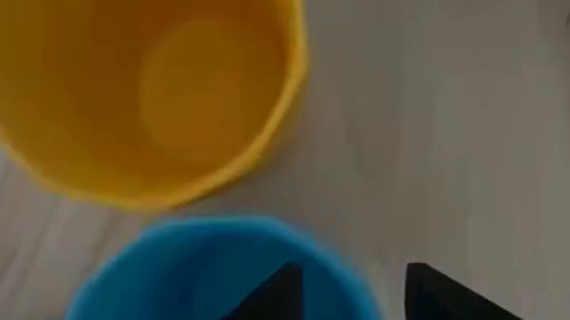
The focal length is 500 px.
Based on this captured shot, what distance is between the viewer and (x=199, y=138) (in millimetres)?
215

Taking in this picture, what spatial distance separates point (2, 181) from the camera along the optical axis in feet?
0.883

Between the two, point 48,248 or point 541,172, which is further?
point 48,248

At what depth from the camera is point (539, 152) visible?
209 millimetres

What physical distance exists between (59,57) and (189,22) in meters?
0.073

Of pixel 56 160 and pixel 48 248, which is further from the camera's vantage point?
pixel 48 248

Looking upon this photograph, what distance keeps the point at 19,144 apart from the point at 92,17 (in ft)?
0.191

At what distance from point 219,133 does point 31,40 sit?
0.283ft

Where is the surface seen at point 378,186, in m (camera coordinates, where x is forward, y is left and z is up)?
(0.211, -0.040, -0.011)

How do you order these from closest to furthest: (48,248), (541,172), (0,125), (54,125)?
(0,125)
(54,125)
(541,172)
(48,248)

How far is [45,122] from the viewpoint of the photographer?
13.9 cm

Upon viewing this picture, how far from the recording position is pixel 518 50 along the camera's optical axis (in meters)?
0.213

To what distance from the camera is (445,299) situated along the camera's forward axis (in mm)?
83

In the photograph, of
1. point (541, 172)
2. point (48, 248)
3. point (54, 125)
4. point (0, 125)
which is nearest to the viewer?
point (0, 125)

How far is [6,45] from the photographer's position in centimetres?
13.1

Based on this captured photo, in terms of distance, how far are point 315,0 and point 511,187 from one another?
116mm

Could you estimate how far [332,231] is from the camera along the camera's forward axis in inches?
8.29

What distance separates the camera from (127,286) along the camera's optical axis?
0.435 feet

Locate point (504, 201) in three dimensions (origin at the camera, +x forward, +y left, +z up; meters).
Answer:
(0.208, -0.094, -0.018)

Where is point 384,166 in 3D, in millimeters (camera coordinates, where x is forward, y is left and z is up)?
(212, -43, -3)

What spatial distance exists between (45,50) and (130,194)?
5.4cm

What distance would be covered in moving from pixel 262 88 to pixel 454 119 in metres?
0.082

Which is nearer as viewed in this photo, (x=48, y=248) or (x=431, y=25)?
(x=431, y=25)
